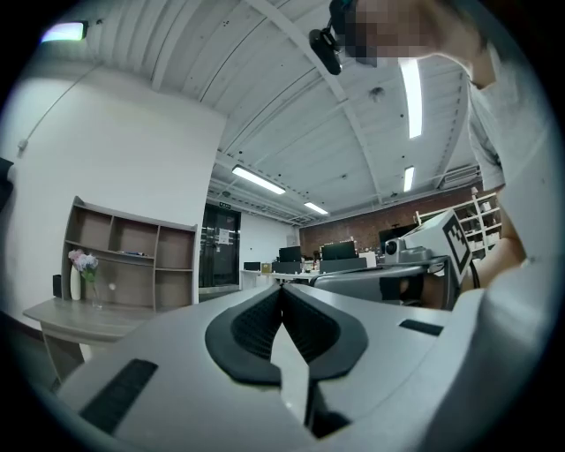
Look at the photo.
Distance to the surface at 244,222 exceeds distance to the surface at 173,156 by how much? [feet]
10.9 feet.
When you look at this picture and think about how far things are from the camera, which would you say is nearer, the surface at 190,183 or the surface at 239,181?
The surface at 190,183.
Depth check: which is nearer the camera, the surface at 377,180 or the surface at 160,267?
The surface at 160,267.
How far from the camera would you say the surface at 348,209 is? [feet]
14.9 feet.
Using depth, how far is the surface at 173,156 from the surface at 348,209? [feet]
16.3 feet.
